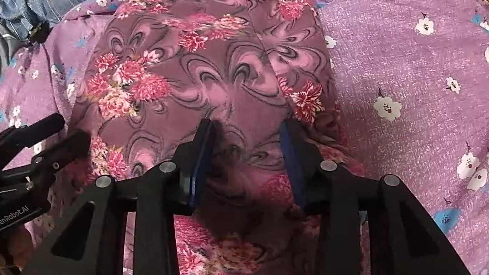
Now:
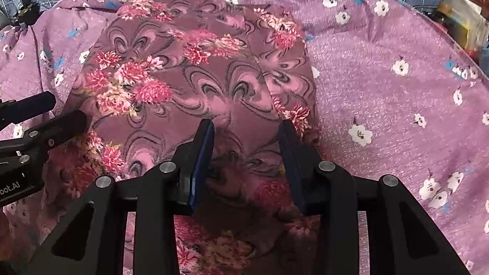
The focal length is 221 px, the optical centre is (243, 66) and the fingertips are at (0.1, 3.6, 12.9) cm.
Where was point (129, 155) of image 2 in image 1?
[130, 157]
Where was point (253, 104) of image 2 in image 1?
[256, 88]
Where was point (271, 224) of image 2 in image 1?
[282, 224]
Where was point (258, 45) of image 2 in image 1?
[261, 21]
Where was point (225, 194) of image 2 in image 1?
[227, 193]
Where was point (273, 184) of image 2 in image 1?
[282, 178]
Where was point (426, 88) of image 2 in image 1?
[455, 48]
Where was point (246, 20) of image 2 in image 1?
out of view
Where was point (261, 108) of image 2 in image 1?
[265, 92]
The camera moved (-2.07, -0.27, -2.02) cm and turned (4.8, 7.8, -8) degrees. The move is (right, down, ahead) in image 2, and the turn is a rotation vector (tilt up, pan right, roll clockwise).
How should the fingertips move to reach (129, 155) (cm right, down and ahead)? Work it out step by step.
Same point in image 1: (130, 157)
Lens distortion: large, but it mostly cancels out here
Without the rotation = (130, 157) rotated by (-4.8, -7.8, 8) degrees = (68, 168)
Parallax in x = 68 - 129 = -61 px
Pixels from centre = 68 - 243 = -175 px
Depth = (focal length · move right - pixels from centre · move ahead) / parallax = (221 · (-2.07) - (-175) · (-2.02)) / (-61) = (-457.47 - 353.5) / (-61) = -810.97 / (-61) = 13.3 cm
Right of the camera ≈ -8.1 cm
Down from the camera ≈ 6.3 cm
Offset = (right, down, depth) - fingertips = (-8.1, 6.3, 13.3) - (0.1, 3.6, 12.9) = (-8.2, 2.7, 0.4) cm
Between the fingers? no
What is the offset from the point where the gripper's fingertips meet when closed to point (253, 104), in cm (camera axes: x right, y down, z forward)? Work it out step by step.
Same point in image 1: (256, 88)
Lens distortion: small
Without the rotation = (256, 88) rotated by (-4.8, -7.8, 8) degrees = (221, 106)
Parallax in x = 221 - 253 = -32 px
Pixels from centre = 221 - 243 = -22 px
Depth = (focal length · move right - pixels from centre · move ahead) / parallax = (221 · (-2.07) - (-22) · (-2.02)) / (-32) = (-457.47 - 44.44) / (-32) = -501.91 / (-32) = 15.7 cm
Right of the camera = (x - centre x) · depth / focal length = (253 - 243) · 15.7 / 221 = 0.7 cm
Down from the camera = (y - centre y) · depth / focal length = (104 - 66) · 15.7 / 221 = 2.7 cm
Offset = (right, down, depth) - fingertips = (0.7, 2.7, 15.7) - (0.1, 3.6, 12.9) = (0.6, -0.9, 2.8) cm
Between the fingers? no
